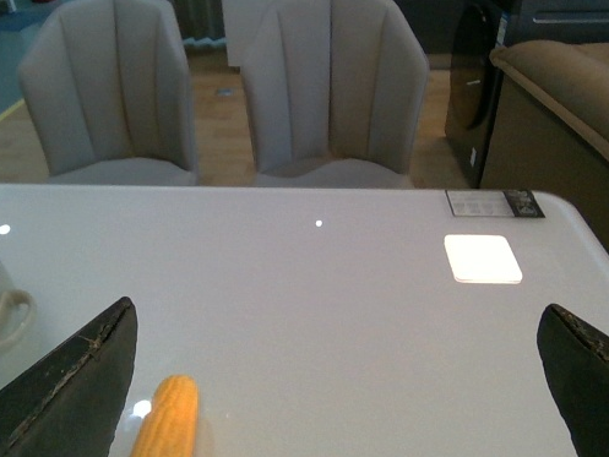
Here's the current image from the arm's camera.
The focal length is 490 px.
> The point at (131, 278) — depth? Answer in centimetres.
62.8 cm
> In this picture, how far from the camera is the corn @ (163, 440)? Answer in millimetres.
382 mm
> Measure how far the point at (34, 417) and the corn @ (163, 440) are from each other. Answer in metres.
0.350 m
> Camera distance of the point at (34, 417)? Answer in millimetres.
68 mm
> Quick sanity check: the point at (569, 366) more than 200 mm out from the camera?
No
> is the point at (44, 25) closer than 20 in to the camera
No
